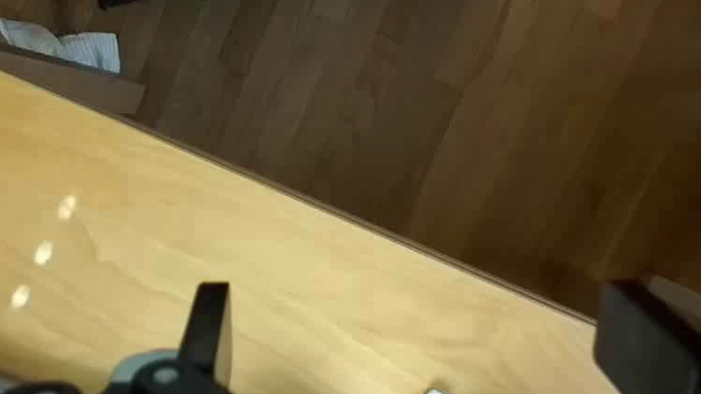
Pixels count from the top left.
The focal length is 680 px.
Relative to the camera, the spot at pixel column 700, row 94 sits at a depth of 123.2 centimetres.
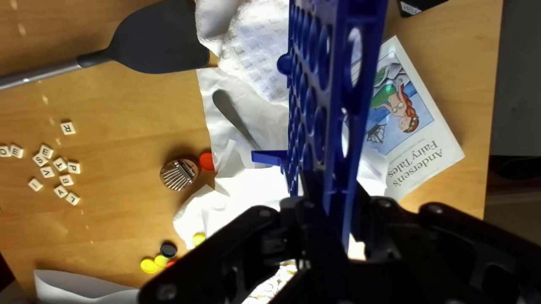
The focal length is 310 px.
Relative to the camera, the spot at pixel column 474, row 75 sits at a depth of 41.5 centimetres.
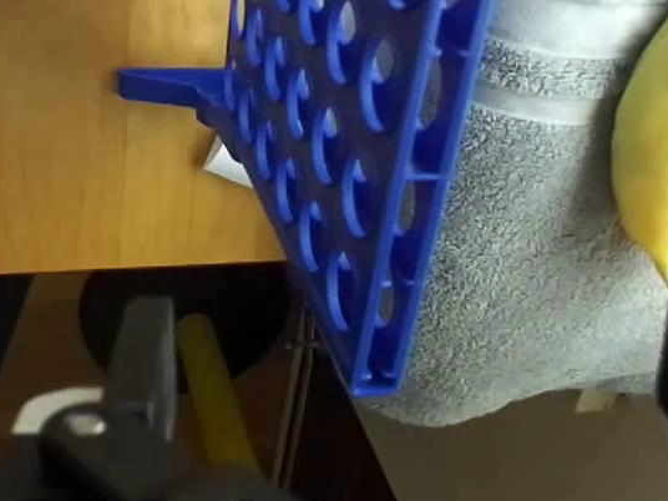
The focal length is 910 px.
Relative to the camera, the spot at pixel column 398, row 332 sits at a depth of 28.3 centimetres.
